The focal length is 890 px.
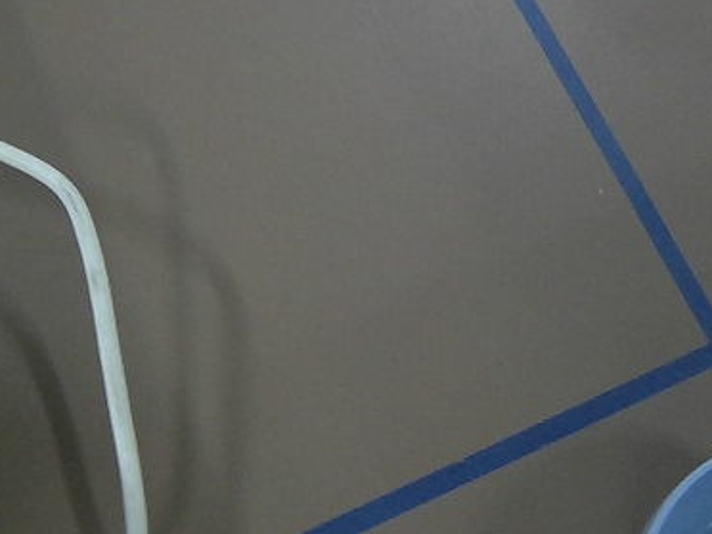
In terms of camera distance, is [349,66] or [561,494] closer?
[561,494]

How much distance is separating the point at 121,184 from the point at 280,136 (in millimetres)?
76

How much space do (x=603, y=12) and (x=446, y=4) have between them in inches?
3.25

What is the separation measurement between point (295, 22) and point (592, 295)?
0.647ft

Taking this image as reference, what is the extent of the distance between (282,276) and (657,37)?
0.233 meters

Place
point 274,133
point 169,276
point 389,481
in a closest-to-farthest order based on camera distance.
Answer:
1. point 389,481
2. point 169,276
3. point 274,133

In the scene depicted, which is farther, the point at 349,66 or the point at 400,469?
the point at 349,66

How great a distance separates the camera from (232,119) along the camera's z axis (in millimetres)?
423

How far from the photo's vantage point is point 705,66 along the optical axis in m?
0.452

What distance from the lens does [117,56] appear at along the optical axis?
43.0cm

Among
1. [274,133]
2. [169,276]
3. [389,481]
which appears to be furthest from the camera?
[274,133]

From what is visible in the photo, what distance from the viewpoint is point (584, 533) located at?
0.369m

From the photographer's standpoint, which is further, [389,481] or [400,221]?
[400,221]

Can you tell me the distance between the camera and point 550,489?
37.4 centimetres

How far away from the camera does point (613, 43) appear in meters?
0.453

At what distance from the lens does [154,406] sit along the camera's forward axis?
37.5cm

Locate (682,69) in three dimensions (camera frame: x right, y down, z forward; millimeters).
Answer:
(167, -101, 450)

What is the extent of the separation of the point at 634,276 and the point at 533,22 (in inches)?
5.61

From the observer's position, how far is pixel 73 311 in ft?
1.270

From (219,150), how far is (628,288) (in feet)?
0.659

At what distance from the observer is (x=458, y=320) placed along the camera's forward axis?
15.62 inches

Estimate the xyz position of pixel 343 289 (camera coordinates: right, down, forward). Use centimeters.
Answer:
(-0.5, 1.0, 39.8)

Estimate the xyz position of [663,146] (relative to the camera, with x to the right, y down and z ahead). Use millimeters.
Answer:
(152, -59, 434)
